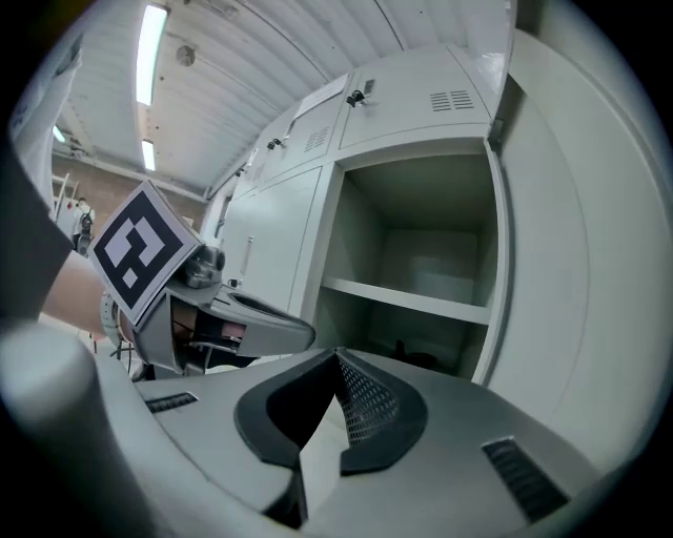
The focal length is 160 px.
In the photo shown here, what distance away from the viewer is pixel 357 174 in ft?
1.003

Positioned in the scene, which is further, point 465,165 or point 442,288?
point 442,288

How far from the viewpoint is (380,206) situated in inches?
16.93

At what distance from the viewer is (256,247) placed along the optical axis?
36.7 cm

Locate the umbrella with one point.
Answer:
(416, 359)

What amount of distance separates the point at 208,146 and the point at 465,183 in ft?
11.363

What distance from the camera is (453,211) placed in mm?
343

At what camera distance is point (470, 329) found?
1.104 ft

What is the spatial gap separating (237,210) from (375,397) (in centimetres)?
66.4

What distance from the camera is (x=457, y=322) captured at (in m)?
0.411

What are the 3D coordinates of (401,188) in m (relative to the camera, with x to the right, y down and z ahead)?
(0.140, -0.169, 0.310)

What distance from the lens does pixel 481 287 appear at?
316mm

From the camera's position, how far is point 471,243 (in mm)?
419

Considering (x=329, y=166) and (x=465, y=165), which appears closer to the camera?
(x=465, y=165)

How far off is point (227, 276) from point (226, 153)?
9.987 ft

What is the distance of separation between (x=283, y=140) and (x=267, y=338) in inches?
22.60

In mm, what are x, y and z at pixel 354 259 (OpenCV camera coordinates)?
(46, -19, 392)

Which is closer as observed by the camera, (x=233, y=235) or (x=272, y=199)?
(x=272, y=199)
